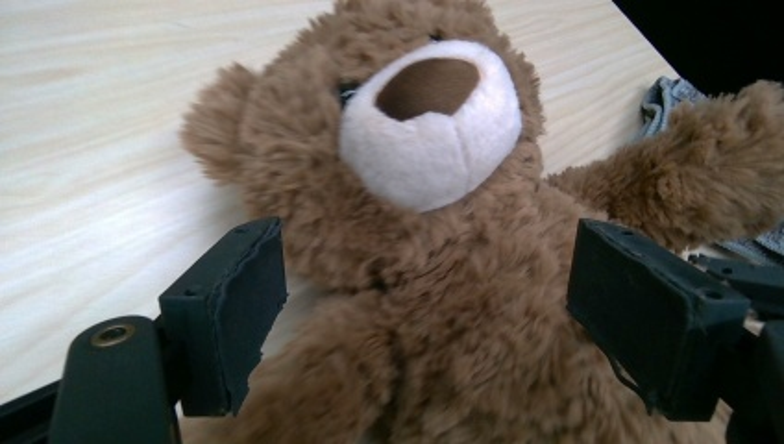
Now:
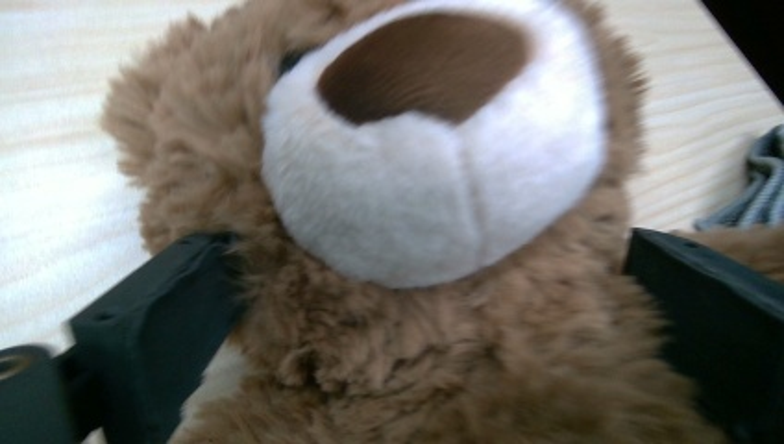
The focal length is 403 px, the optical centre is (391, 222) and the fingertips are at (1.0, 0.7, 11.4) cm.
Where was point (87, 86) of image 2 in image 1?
[138, 127]
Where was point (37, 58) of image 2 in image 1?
[89, 113]
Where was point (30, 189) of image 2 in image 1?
[121, 212]
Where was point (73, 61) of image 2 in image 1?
[120, 111]
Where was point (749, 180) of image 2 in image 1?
[643, 122]
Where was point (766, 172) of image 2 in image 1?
[652, 116]
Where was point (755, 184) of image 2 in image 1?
[645, 125]
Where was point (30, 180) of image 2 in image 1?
[118, 205]
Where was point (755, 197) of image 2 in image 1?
[645, 134]
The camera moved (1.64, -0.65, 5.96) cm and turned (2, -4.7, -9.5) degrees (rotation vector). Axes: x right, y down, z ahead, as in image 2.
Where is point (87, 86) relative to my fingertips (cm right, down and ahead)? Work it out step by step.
Same point in image 1: (138, 127)
Lens distortion: small
Corrected for the turn = (138, 127) rotated by (-2, 4.7, 9.5) degrees = (200, 110)
Shift in x = 200 - 87 = 113 px
Pixels from centre = 200 - 391 = -191 px
Depth = (focal length * move right - pixels from centre * move ahead) / shift = (403 * 1.64 - (-191) * 5.96) / 113 = (660.92 - (-1138.36)) / 113 = 1799.28 / 113 = 15.9 cm
Right of the camera = (x - centre x) * depth / focal length = (87 - 391) * 15.9 / 403 = -12.0 cm
Down from the camera = (y - centre y) * depth / focal length = (86 - 222) * 15.9 / 403 = -5.4 cm
From the fingertips = (right, down, depth) - fingertips = (-12.0, -5.4, 15.9) - (1.0, 0.7, 11.4) = (-13.0, -6.1, 4.5) cm
Would the fingertips close on that exact spot? no
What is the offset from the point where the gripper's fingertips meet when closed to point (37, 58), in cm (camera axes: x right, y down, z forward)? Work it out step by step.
Same point in image 1: (89, 113)
Lens distortion: small
Corrected for the turn = (89, 113) rotated by (-2, 4.7, 9.5) degrees = (159, 91)
Shift in x = 159 - 37 = 122 px
Pixels from centre = 159 - 391 = -232 px
Depth = (focal length * move right - pixels from centre * move ahead) / shift = (403 * 1.64 - (-232) * 5.96) / 122 = (660.92 - (-1382.72)) / 122 = 2043.64 / 122 = 16.8 cm
Right of the camera ~ -14.9 cm
Down from the camera ~ -6.9 cm
From the fingertips = (right, down, depth) - fingertips = (-14.9, -6.9, 16.8) - (1.0, 0.7, 11.4) = (-15.9, -7.6, 5.4) cm
Would the fingertips close on that exact spot? no
